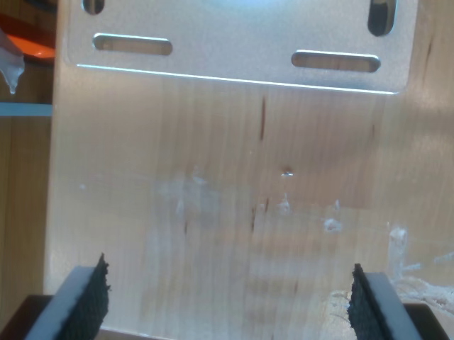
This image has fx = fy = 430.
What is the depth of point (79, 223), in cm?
17.8
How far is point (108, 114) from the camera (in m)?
0.17
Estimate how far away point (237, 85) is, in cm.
16.1
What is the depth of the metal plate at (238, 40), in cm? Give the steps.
Actual size ~ 12.4 cm
Opposite edges: (68, 46), (411, 46)
Apparent size = 411 - 68 = 343 px
Distance from the camera = focal length * actual size / apparent size = 430 * 12.4 / 343 = 15.5 cm
